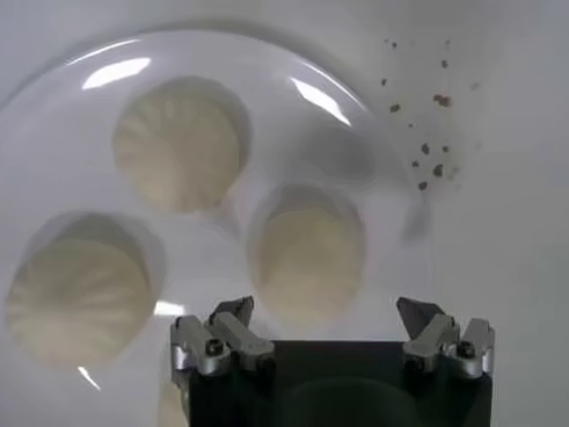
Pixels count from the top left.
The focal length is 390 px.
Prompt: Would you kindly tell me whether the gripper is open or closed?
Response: The gripper is open.

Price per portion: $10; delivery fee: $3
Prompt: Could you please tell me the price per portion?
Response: $10 per portion

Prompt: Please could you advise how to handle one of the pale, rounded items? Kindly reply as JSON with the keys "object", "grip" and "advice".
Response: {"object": "bun", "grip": "gentle", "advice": "Hold it lightly by the sides and lift slowly so it is not squashed."}

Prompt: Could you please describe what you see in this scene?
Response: A shiny white plate holds several pale, rounded buns, some with pleated tops. The plate rests on a white surface with a scattering of small brown crumbs or specks to its right. A dark gripper with metallic fingers reaches in from the bottom of the view.

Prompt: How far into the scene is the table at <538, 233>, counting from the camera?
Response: approx. 30 cm

